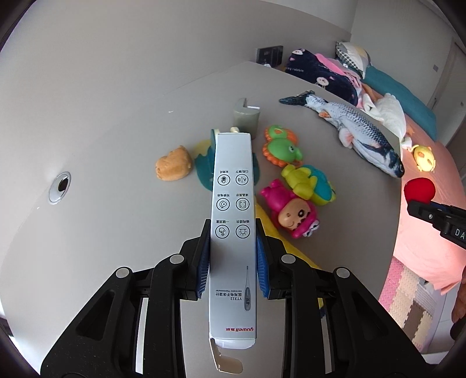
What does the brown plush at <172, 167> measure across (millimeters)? Maybe 31mm.
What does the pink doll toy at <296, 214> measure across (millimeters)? Maybe 32mm.
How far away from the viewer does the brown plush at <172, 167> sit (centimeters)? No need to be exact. I'd estimate 19cm.
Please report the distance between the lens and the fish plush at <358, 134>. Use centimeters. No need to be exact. 22cm, roughly.
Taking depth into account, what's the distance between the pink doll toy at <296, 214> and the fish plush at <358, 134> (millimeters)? They're about 186mm apart.
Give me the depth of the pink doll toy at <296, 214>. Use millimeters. About 154mm.
